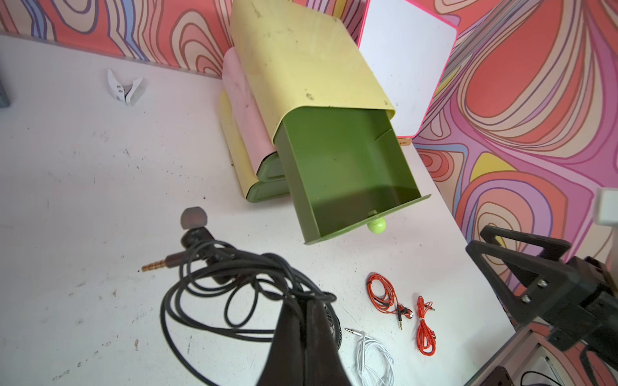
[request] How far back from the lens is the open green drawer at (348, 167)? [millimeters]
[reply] 330 millimeters.
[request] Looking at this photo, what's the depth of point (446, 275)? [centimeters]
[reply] 53.4 centimeters.
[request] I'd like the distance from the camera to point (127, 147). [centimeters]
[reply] 34.8 centimeters.
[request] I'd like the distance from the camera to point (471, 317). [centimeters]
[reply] 50.4 centimeters.
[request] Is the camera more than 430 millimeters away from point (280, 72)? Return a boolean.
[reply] False
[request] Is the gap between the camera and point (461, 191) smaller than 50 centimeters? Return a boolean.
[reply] False
